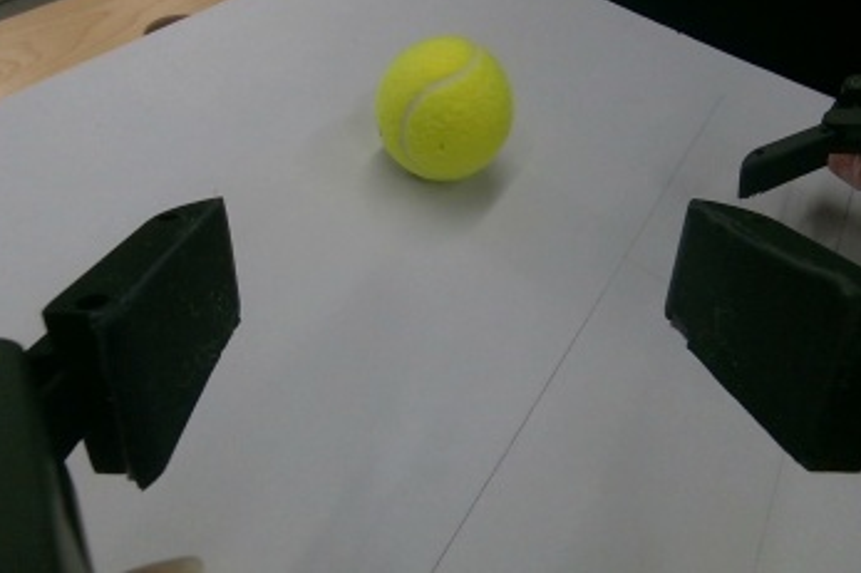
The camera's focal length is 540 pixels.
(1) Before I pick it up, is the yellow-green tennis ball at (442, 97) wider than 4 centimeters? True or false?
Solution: true
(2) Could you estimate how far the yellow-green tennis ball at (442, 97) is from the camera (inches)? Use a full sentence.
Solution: The yellow-green tennis ball at (442, 97) has a depth from the camera of 9.2 inches.
